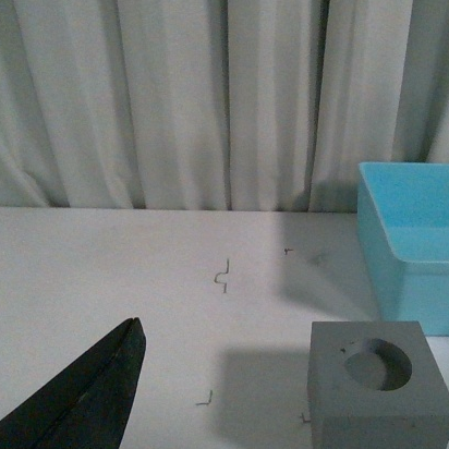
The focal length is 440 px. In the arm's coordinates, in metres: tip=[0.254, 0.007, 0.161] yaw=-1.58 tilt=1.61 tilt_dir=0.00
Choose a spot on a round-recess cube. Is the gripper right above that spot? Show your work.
Round-recess cube: at (379, 399)
Where the gripper would land: below the image
Error right in the image ≈ 0.070 m
Error up in the image ≈ 0.126 m
Image right, in the arm's axes = (cos(yaw), sin(yaw)) = (cos(-1.58), sin(-1.58)) = (-0.009, -1.000)
Image up, in the arm's axes = (-sin(yaw), cos(yaw)) = (1.000, -0.009)
Move = error right × image right + error up × image up = 0.070 × (-0.009, -1.000) + 0.126 × (1.000, -0.009) = (0.125, -0.071) m
Goal = tip + move = (0.254, 0.007) + (0.125, -0.071) = (0.379, -0.064) m
Distance to move = √(0.125² + (-0.071)²) = 0.144 m
Lined up (within 0.02 m)? 0.144 ≥ 0.02, so no
